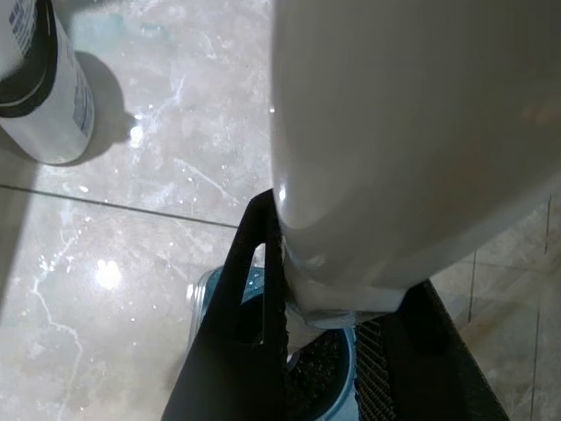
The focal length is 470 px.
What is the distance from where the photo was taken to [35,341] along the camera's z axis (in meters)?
0.387

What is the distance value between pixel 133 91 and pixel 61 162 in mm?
93

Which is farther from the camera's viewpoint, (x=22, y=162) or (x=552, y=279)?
(x=552, y=279)

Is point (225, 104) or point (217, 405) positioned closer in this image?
point (217, 405)

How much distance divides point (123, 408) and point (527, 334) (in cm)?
39.7

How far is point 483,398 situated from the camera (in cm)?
7.5

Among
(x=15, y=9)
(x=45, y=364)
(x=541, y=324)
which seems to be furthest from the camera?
(x=541, y=324)

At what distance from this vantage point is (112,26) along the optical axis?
0.444m

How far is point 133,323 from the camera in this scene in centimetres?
40.7

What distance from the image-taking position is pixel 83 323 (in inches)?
15.64

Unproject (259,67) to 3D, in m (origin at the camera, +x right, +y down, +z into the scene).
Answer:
(-0.021, -0.140, 0.467)

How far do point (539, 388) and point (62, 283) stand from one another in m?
0.471

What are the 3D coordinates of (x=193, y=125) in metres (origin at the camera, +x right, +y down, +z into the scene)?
(-0.082, -0.081, 0.446)

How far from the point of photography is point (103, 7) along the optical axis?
1.458ft

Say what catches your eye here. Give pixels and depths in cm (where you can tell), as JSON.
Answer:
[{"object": "white handle", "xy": [422, 113]}, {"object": "white bottle", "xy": [20, 61], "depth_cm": 24.7}]

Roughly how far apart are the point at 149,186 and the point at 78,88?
0.347 feet

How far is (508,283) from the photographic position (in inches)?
18.91

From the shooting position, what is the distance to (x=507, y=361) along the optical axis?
47.1cm
